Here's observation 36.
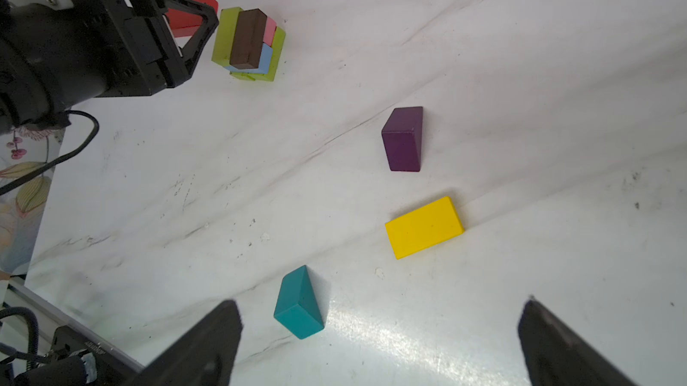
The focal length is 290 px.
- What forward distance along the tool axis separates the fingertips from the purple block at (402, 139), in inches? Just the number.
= 6.4
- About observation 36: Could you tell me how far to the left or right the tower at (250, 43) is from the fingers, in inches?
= left: 5.2
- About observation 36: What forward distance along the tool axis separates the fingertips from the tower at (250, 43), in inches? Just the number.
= 10.6
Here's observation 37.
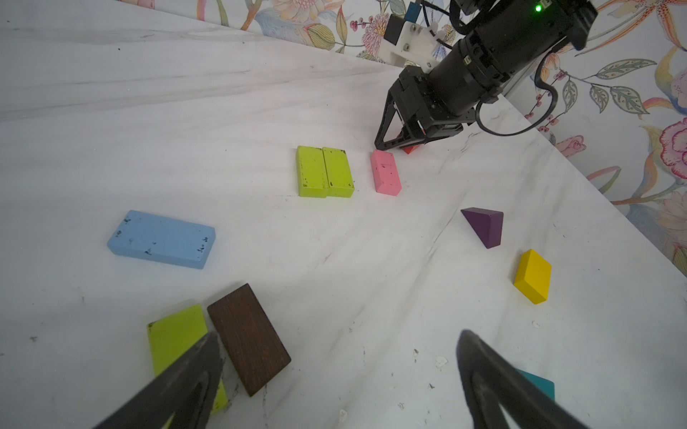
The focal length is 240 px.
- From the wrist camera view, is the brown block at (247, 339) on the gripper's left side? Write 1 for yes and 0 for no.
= 1
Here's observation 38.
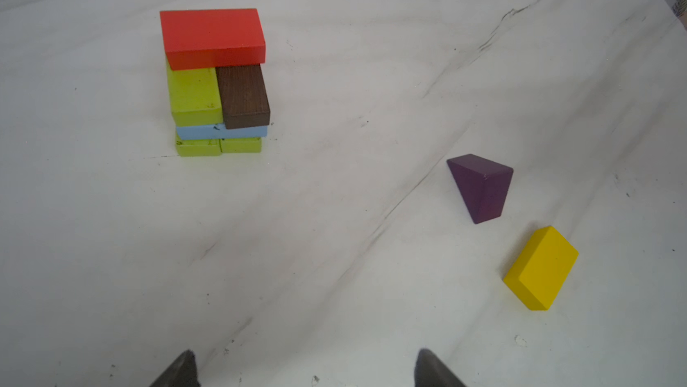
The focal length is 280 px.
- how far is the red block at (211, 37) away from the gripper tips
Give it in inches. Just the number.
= 7.0
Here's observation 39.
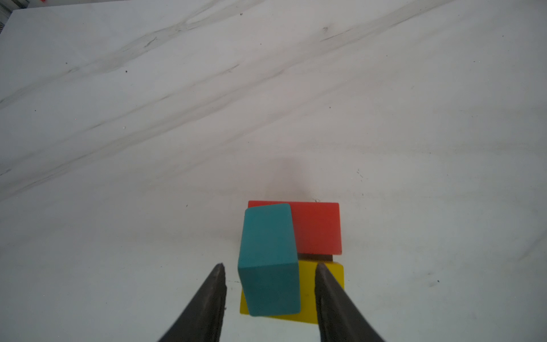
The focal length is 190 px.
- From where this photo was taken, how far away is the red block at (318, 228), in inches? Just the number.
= 4.8
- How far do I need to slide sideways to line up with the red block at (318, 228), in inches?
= right: 1.2
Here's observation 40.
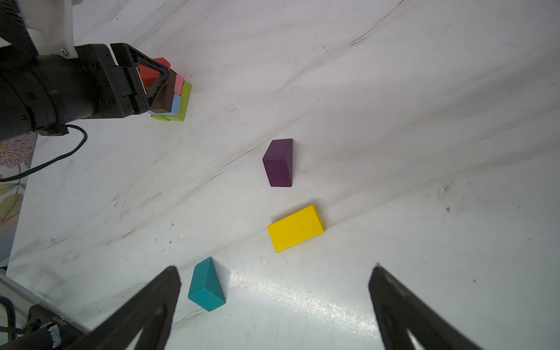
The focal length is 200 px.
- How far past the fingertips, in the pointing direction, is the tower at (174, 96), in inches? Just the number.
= 9.9
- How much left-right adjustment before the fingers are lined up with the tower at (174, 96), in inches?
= left: 5.8
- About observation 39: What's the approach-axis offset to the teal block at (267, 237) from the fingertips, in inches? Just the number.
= 0.7
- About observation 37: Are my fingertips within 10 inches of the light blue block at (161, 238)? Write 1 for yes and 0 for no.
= 1
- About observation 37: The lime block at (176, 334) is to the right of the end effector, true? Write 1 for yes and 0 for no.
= 0
